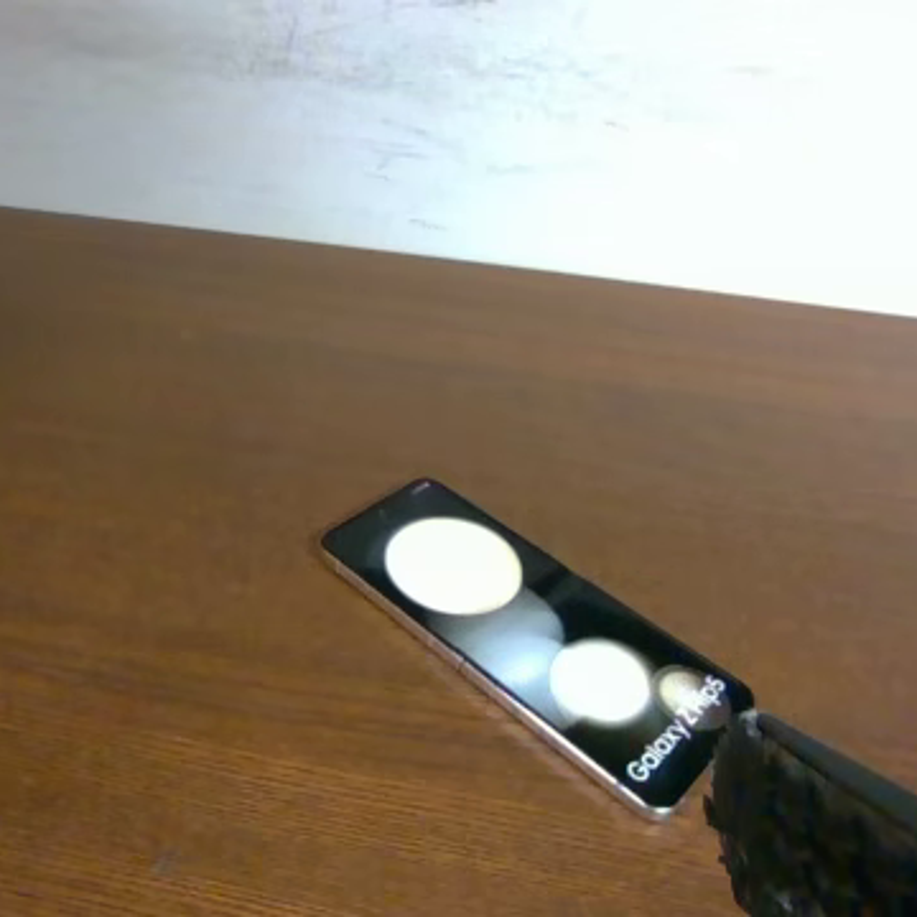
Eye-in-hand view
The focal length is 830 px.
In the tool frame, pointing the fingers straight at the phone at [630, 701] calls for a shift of 10.3 centimeters right and 13.6 centimeters down.
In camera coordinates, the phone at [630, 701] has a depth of 29.6 centimeters.
